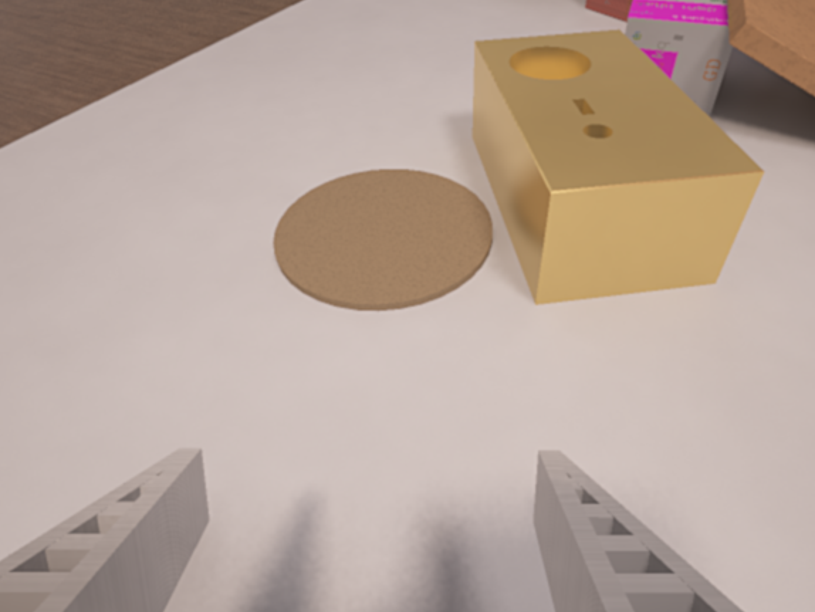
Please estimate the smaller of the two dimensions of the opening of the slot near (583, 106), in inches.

0.2

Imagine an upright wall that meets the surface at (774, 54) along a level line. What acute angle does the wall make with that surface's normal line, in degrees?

90

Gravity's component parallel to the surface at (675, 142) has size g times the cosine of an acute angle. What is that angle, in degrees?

90

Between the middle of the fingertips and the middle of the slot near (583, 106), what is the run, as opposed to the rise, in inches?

7.5

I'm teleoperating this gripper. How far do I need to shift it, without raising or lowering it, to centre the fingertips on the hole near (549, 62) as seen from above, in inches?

9.1

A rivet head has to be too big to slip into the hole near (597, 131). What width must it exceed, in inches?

0.5

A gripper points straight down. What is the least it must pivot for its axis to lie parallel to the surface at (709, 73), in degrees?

0

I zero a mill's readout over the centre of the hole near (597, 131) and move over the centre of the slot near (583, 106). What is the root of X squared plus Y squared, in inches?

0.8

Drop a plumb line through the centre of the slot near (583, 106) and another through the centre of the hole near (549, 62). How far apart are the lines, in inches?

1.8

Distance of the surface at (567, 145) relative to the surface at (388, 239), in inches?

3.5

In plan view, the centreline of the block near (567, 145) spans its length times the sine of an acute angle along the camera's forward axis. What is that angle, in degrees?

84

